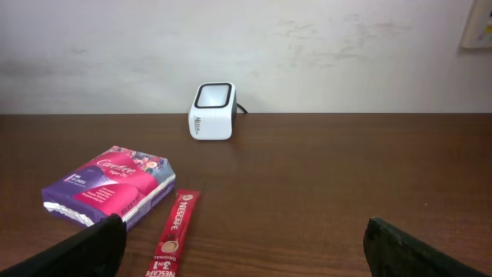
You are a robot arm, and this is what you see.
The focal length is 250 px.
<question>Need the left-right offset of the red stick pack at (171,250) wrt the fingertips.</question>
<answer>It comes to 0.083 m to the left.</answer>
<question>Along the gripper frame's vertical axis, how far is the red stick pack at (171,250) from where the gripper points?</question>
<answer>It's 0.164 m down in the gripper's frame.</answer>
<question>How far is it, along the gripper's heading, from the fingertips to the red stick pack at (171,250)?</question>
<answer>Approximately 0.132 m.</answer>
